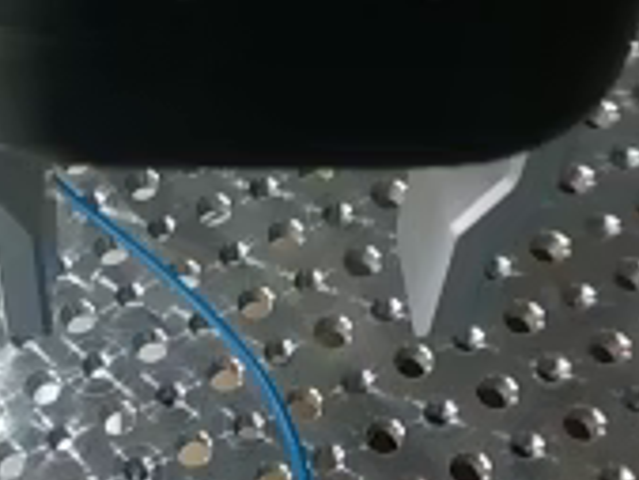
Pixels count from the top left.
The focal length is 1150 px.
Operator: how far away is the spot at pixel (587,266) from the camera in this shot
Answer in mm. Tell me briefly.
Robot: Somewhere near 289 millimetres.
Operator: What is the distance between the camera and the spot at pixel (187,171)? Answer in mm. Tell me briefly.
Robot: 295 millimetres or so.
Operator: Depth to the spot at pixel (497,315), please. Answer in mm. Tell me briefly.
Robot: It's roughly 283 millimetres from the lens.
